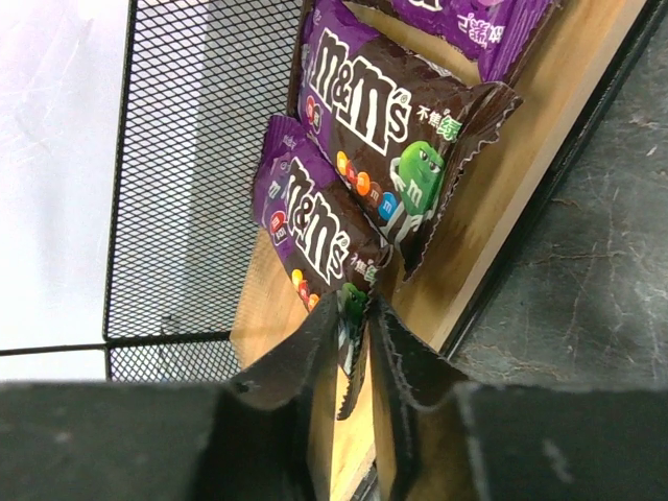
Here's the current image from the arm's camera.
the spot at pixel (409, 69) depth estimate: 14 cm.
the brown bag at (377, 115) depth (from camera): 14 cm.
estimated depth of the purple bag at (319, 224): 17 cm.
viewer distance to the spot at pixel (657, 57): 11 cm.
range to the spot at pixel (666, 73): 10 cm.
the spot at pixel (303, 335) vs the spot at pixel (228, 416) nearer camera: The spot at pixel (228, 416).
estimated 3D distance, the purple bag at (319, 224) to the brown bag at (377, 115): 5 cm.
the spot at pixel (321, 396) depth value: 9 cm.
